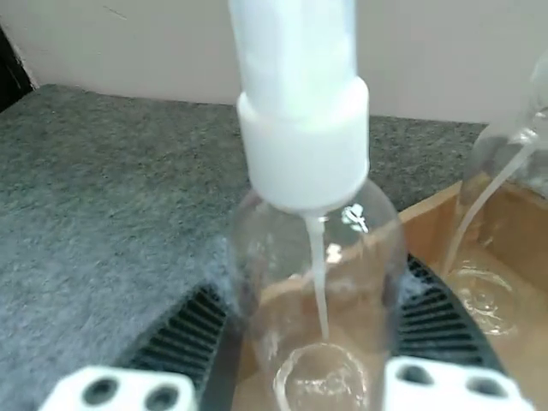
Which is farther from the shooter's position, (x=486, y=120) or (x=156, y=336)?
(x=486, y=120)

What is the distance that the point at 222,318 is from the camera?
100 mm

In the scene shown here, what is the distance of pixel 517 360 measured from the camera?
0.508 ft

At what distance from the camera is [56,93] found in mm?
405

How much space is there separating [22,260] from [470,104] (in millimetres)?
313

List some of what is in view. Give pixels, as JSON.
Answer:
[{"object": "capped bottle", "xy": [313, 248]}]

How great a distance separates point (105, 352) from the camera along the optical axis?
184 mm

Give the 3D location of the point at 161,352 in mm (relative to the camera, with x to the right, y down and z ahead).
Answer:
(-25, 33, 86)

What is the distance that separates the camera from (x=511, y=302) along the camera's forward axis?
17.2 cm

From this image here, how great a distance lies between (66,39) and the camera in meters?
0.366

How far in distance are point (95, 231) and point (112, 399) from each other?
198mm

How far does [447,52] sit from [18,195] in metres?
0.318

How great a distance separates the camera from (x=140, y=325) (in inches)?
7.58

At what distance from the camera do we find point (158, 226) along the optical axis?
0.243 metres

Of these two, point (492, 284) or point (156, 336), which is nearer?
point (156, 336)

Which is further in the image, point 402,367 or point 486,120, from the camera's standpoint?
point 486,120

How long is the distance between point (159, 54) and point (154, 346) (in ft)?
1.014

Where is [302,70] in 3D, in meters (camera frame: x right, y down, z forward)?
(0.004, -0.018, 0.053)
